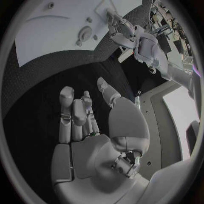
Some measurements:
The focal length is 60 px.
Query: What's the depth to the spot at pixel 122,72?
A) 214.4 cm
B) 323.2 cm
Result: A)
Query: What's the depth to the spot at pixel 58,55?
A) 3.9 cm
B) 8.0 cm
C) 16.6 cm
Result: C)
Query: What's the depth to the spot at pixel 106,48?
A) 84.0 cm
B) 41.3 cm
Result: B)
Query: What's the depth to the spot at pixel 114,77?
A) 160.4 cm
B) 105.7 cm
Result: A)
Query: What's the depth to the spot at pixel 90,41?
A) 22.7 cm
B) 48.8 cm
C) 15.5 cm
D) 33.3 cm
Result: A)
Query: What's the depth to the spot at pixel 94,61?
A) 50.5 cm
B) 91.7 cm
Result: A)
